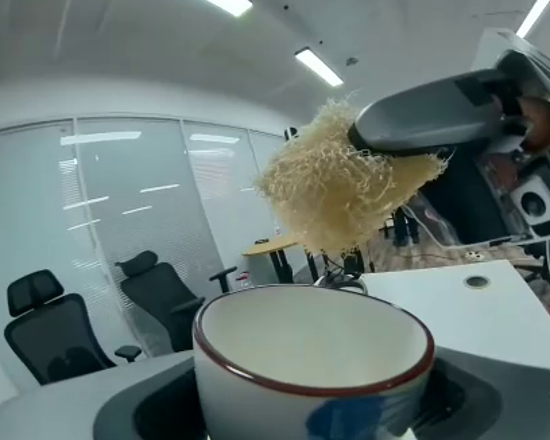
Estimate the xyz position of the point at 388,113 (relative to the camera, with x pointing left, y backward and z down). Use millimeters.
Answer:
(-51, -82, -52)

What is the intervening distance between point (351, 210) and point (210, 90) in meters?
3.282

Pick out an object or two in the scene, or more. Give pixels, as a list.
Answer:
- cup (310, 377)

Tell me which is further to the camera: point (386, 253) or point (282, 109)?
point (282, 109)

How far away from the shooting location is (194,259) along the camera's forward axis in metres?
1.999

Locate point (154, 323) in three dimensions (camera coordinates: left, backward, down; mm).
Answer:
(1086, -1546, 868)

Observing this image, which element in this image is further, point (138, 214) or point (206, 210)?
point (206, 210)

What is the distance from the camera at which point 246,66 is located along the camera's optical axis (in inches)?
122.32

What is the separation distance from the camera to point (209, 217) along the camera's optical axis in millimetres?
2248

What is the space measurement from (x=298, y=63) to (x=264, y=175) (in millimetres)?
4265

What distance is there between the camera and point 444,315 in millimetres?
290

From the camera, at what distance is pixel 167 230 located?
73.44 inches

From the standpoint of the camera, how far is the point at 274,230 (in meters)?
2.997

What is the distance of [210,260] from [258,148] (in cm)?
188.7

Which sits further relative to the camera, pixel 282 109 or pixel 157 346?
pixel 282 109

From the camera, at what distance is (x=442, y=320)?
28.0 cm

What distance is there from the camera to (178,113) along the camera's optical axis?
7.289 ft
